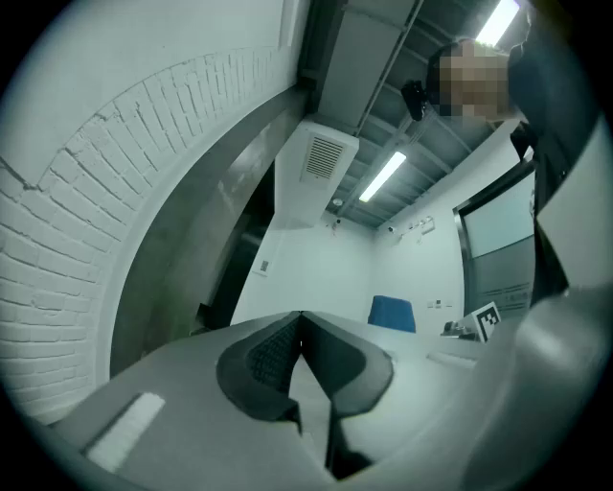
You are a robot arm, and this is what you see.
Estimate how far from the lens point (192, 168) is. A rough figure will do. Write numbers in words.
fifty-two centimetres

Estimate how far from the lens point (258, 276) is. A rough figure will do. Write numbers in words.
two hundred seventy centimetres

Estimate how far from the lens point (351, 152) is. A rough figure will do. Write numbers in words.
one hundred forty-seven centimetres

Estimate how far from the lens point (210, 216) is. A rough figure will do. Write numbers in words.
fifty-eight centimetres

Estimate how far from the lens point (221, 299) is. A rough figure will do. Write numbers in words.
two hundred forty-one centimetres

Estimate how far from the lens point (185, 294) is. A rough figure will do. Write numbers in words.
fifty-three centimetres

From this vantage point, how far off is point (324, 247)? A rough figure will do. Write numbers in words.
three hundred fourteen centimetres

